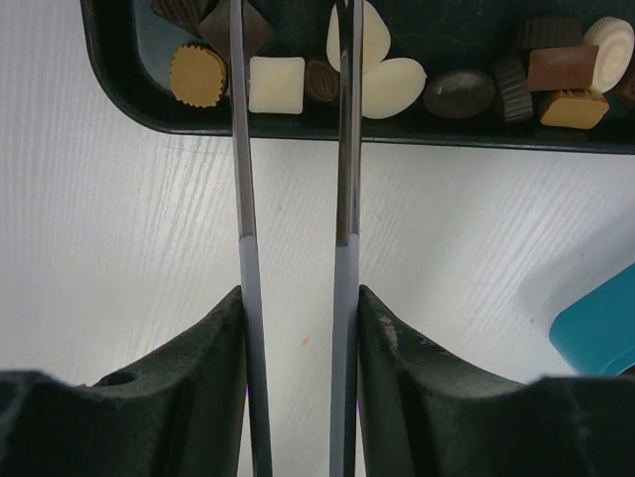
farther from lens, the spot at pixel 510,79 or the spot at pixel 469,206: spot at pixel 469,206
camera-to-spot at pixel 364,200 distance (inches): 10.4
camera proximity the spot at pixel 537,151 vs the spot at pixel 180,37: spot at pixel 180,37
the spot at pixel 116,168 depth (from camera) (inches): 9.6
